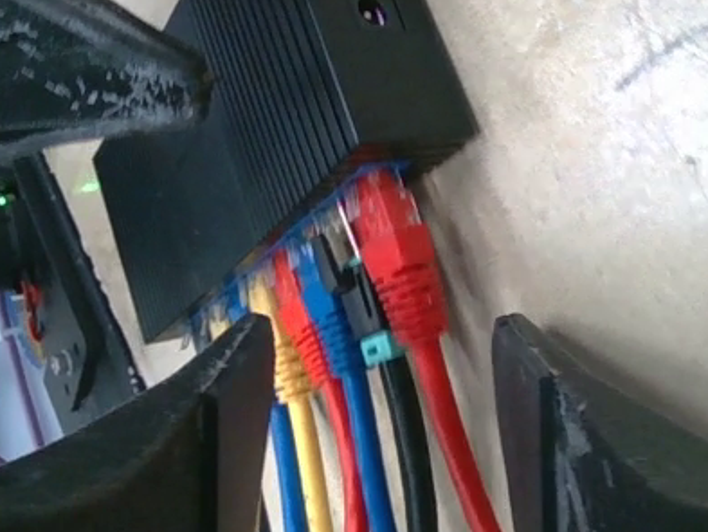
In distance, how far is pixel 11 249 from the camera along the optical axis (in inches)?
16.09

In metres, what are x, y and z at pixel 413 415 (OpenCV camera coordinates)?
(0.013, 0.031, 0.165)

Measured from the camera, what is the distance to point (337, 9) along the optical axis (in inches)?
5.70

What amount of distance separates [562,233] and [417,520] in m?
0.07

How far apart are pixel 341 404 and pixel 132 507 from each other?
0.11 metres

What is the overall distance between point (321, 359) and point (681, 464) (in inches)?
4.40

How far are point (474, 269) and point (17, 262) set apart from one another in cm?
31.8

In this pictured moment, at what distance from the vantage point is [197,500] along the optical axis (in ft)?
0.29

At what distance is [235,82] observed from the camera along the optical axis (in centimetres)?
17.1

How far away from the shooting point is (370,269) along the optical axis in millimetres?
159

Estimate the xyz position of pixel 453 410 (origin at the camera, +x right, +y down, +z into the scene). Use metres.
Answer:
(0.020, 0.029, 0.156)

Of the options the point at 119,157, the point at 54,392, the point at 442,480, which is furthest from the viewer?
the point at 54,392

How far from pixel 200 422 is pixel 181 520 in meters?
0.01

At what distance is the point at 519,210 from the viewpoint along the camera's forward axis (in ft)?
0.49

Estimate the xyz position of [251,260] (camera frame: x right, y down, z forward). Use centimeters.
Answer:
(-2.4, -0.1, 18.6)

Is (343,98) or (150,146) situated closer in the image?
(343,98)

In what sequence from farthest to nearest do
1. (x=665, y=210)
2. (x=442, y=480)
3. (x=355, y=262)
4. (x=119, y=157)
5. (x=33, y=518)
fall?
(x=119, y=157) > (x=442, y=480) > (x=355, y=262) > (x=665, y=210) > (x=33, y=518)

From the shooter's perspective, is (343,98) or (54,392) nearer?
(343,98)

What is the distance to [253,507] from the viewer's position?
12.2 centimetres

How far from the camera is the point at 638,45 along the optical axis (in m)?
0.12

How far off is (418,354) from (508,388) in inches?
1.17

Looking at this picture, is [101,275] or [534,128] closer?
[534,128]

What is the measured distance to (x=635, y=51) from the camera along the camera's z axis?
122mm
